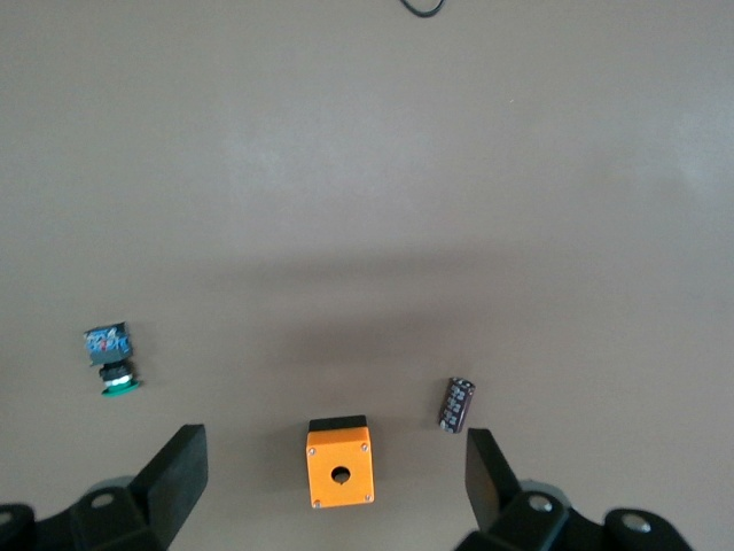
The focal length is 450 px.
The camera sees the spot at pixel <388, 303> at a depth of 21.1 in.
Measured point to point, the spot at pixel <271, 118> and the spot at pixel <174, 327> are 10.4 in apart.
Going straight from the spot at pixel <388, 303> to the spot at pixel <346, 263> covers 2.7 in.
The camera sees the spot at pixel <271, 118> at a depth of 19.2 in.
